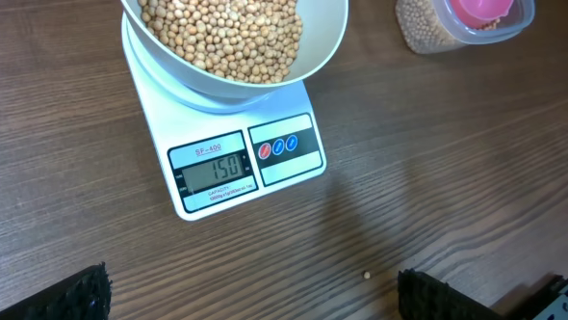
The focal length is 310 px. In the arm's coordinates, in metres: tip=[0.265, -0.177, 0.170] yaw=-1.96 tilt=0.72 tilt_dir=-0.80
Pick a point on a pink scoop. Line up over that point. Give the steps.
Pink scoop: pixel (477, 18)
Spot straight below the gripper: (189, 251)
Gap right in the image ~ 0.321 m
Gap up in the image ~ 0.274 m
Image right, in the arm's axes = (cos(yaw), sin(yaw)) = (cos(-1.96), sin(-1.96)) = (-0.379, -0.925)
Image up, in the arm's axes = (-sin(yaw), cos(yaw)) = (0.925, -0.379)
Move = gap right * image right + gap up * image up = 0.321 * (-0.379, -0.925) + 0.274 * (0.925, -0.379) = (0.132, -0.401) m
Goal = tip + move = (0.265, -0.177) + (0.132, -0.401) = (0.397, -0.578) m
Length of the move = sqrt(0.132**2 + (-0.401)**2) = 0.422 m
Lined up to begin with (within 0.02 m)? 0.422 >= 0.02, so no
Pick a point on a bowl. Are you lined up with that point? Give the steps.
Bowl: pixel (323, 13)
Spot straight below the gripper: (189, 251)
Gap right in the image ~ 0.086 m
Gap up in the image ~ 0.191 m
Image right, in the arm's axes = (cos(yaw), sin(yaw)) = (cos(-1.96), sin(-1.96)) = (-0.379, -0.925)
Image up, in the arm's axes = (-sin(yaw), cos(yaw)) = (0.925, -0.379)
Move = gap right * image right + gap up * image up = 0.086 * (-0.379, -0.925) + 0.191 * (0.925, -0.379) = (0.144, -0.152) m
Goal = tip + move = (0.265, -0.177) + (0.144, -0.152) = (0.409, -0.329) m
Length of the move = sqrt(0.144**2 + (-0.152)**2) = 0.209 m
Lined up (within 0.02 m)? 0.209 >= 0.02, so no
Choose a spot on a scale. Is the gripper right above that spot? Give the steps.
Scale: pixel (240, 146)
Spot straight below the gripper: (189, 251)
Gap right in the image ~ 0.036 m
Gap up in the image ~ 0.091 m
Image right, in the arm's axes = (cos(yaw), sin(yaw)) = (cos(-1.96), sin(-1.96)) = (-0.379, -0.925)
Image up, in the arm's axes = (-sin(yaw), cos(yaw)) = (0.925, -0.379)
Move = gap right * image right + gap up * image up = 0.036 * (-0.379, -0.925) + 0.091 * (0.925, -0.379) = (0.071, -0.068) m
Goal = tip + move = (0.265, -0.177) + (0.071, -0.068) = (0.336, -0.245) m
Length of the move = sqrt(0.071**2 + (-0.068)**2) = 0.098 m
Lined up (within 0.02 m)? 0.098 >= 0.02, so no
